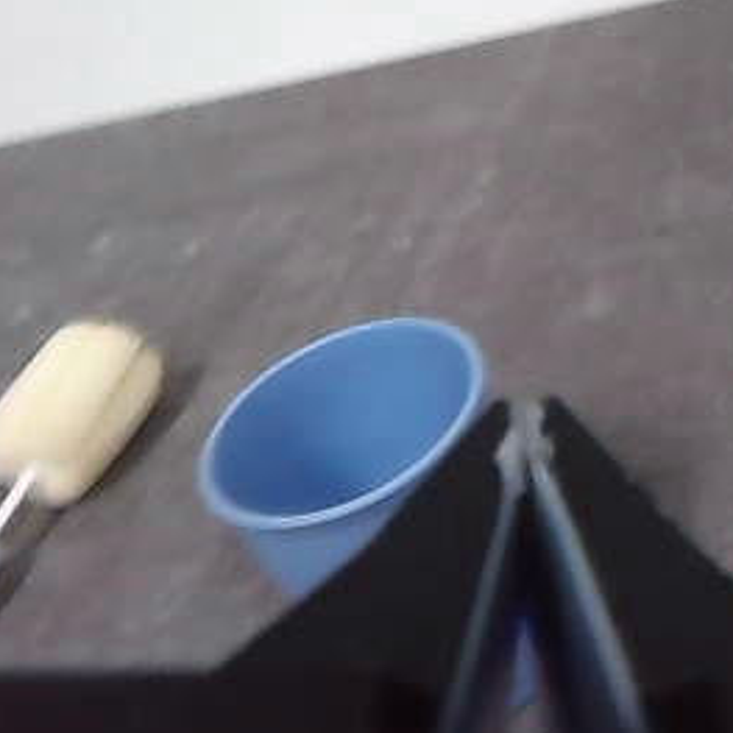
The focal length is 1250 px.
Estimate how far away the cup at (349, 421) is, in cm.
35.4
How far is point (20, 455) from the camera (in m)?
0.532
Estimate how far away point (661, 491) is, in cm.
43.3
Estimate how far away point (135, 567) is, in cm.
49.2
